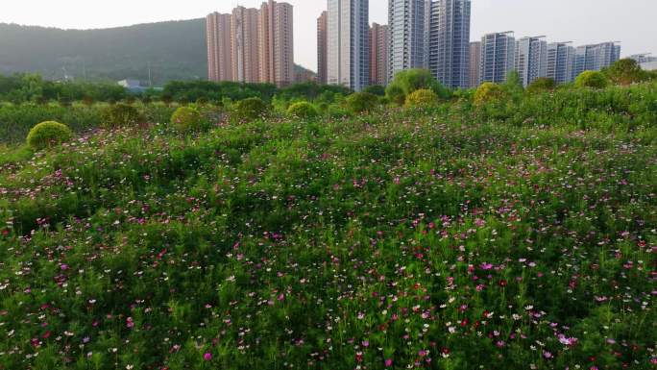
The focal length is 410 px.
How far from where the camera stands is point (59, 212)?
5996mm

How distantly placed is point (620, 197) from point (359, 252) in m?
3.77

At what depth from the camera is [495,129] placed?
416 inches

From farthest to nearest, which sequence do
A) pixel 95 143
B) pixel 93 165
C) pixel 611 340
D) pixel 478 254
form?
pixel 95 143 → pixel 93 165 → pixel 478 254 → pixel 611 340

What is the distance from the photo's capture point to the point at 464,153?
340 inches

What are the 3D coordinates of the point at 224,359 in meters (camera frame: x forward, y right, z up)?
(3.14, -0.79, -1.33)

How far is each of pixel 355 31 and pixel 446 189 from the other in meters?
73.3

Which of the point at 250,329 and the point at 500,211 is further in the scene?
the point at 500,211

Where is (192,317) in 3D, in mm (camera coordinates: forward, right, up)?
(3832, -1259, -1228)

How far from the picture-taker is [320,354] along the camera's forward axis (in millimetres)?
3357

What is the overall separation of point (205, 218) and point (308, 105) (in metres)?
12.3

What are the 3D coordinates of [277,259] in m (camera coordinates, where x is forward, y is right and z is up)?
(4.81, -0.60, -0.87)

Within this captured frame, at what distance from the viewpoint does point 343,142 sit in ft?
30.1

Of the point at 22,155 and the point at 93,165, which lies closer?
the point at 93,165

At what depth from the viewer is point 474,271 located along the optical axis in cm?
411

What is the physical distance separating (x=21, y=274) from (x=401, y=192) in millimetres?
4834

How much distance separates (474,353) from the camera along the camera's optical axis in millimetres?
3162

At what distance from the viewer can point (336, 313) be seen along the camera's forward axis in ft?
12.6

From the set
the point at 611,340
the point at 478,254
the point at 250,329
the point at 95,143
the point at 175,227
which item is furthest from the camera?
the point at 95,143

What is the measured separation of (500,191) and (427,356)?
3.50 meters

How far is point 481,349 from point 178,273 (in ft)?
10.3

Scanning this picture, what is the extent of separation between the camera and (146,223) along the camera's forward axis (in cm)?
530

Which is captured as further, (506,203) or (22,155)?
(22,155)
